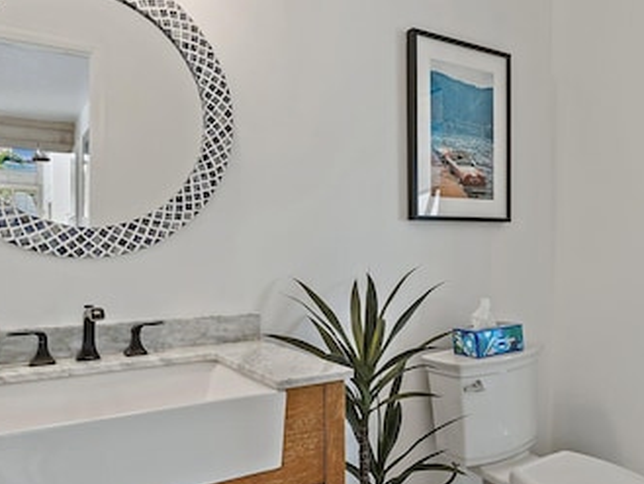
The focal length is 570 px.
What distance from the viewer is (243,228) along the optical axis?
5.47ft

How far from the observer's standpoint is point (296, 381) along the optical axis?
3.71ft

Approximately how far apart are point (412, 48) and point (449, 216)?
594 mm

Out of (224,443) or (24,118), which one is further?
(24,118)

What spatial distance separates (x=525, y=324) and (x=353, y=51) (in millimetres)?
1255

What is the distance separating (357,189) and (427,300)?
1.59 feet

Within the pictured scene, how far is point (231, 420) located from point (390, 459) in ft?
3.42

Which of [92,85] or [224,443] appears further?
[92,85]

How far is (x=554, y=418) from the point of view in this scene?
7.66ft

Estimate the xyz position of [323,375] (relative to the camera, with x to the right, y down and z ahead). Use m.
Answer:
(0.01, 0.28, 1.18)

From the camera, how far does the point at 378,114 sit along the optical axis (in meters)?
1.93

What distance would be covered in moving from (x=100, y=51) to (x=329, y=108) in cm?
68

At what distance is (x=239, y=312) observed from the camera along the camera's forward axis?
5.40ft

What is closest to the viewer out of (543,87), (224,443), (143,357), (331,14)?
(224,443)

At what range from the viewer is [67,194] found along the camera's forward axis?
4.74 feet

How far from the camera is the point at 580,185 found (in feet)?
7.48

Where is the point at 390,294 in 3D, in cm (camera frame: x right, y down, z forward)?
(24, 18, 190)

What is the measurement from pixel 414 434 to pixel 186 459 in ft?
3.63

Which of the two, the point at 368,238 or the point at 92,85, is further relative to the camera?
the point at 368,238

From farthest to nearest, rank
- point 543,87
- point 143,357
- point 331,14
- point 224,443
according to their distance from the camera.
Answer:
point 543,87 > point 331,14 > point 143,357 > point 224,443

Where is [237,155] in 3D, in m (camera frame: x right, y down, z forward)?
(-0.24, -0.24, 1.67)

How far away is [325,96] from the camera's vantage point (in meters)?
1.83

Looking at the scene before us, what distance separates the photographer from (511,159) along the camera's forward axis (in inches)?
88.1
